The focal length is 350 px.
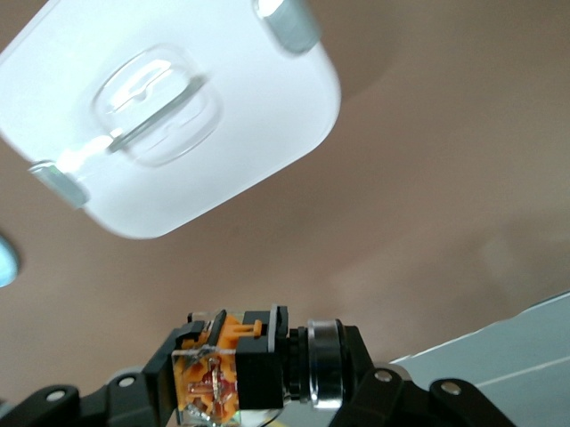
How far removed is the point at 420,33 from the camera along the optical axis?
1.394 feet

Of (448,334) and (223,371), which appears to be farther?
(448,334)

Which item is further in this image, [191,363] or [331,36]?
[331,36]

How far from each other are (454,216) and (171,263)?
0.53 m

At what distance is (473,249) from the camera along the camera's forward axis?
61.2cm

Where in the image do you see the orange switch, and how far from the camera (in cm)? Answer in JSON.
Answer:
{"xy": [233, 368], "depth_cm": 12.5}

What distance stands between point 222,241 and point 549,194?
21.61 inches

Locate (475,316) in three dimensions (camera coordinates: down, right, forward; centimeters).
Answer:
(21.2, 39.2, 71.3)

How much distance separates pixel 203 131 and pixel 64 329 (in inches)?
29.98

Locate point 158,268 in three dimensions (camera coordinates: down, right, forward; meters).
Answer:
(0.107, -0.259, 0.691)

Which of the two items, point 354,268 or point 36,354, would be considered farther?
point 36,354

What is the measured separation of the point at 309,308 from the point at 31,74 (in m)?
0.60

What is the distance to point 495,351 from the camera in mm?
768

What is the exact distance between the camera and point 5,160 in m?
0.57

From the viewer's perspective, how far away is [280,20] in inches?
11.49

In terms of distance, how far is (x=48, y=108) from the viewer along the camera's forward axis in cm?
34.9

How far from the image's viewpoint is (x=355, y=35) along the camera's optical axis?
43.1 centimetres

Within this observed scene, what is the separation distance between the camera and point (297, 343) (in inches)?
5.17
